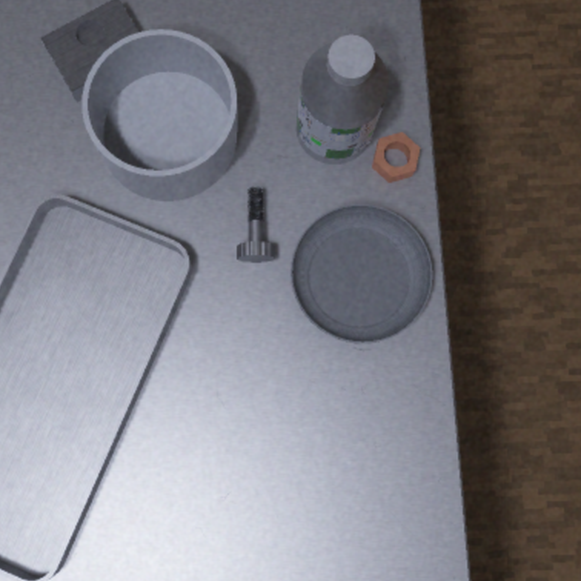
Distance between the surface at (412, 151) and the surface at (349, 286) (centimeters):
11 centimetres
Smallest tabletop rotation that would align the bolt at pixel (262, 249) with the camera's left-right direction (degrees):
89°
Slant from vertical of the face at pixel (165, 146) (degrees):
90°
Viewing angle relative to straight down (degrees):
10°
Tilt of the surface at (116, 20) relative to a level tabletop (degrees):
0°
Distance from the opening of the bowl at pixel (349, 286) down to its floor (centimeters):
2 centimetres
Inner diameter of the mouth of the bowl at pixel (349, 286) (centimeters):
10 centimetres
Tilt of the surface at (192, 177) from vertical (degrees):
0°
